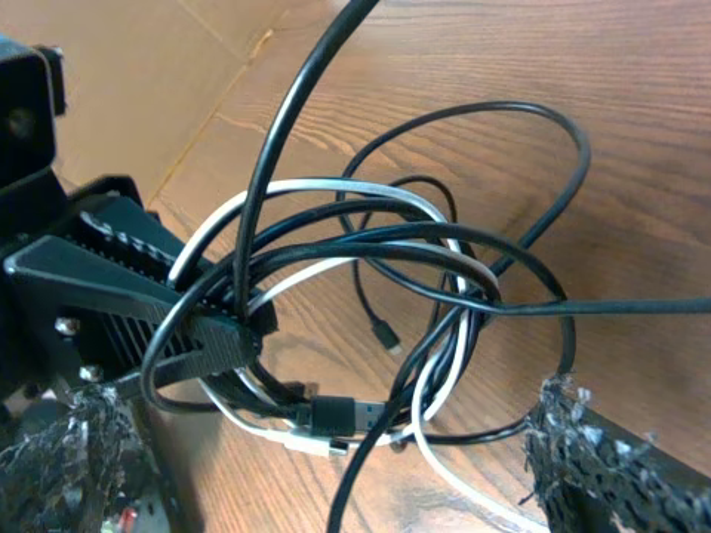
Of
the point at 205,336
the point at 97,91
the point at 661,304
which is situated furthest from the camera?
the point at 97,91

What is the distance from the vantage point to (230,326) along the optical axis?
0.142 meters

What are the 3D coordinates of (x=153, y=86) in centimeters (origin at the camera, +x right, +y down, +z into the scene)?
(-37.4, -33.3, 85.2)

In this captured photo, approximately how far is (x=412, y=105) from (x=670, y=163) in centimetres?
26.7

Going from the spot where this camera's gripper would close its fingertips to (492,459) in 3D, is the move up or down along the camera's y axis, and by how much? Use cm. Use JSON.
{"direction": "down", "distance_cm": 8.1}

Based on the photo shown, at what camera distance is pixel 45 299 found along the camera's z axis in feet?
0.472

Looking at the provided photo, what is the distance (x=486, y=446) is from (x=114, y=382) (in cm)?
22.6

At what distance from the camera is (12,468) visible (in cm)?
6.1

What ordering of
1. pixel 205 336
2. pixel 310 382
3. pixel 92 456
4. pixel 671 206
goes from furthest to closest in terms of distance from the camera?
pixel 310 382 → pixel 671 206 → pixel 205 336 → pixel 92 456

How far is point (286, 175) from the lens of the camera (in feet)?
2.035

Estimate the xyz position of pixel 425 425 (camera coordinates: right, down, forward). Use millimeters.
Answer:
(47, 108, 331)

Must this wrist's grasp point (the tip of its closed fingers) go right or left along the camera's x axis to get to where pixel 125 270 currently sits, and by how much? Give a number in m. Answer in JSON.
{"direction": "left", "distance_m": 0.066}

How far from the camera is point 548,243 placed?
1.111 ft

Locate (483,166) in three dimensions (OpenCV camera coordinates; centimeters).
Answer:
(10.5, -8.4, 41.1)

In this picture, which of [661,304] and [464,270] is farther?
[661,304]

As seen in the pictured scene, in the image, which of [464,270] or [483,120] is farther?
[483,120]

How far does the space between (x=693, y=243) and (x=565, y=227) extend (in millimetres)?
73

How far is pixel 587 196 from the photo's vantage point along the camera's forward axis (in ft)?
1.111

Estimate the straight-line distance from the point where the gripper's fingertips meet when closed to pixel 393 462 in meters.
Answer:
0.260

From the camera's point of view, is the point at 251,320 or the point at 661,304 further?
the point at 661,304

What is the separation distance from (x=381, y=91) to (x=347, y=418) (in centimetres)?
47.0

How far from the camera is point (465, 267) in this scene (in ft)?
0.499

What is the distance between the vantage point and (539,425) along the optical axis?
88 mm

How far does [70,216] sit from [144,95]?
2.605 ft

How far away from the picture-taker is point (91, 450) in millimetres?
73

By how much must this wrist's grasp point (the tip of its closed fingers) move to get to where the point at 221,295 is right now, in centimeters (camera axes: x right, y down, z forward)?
(-3.4, -2.5, 5.5)

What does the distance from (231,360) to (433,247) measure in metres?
0.071
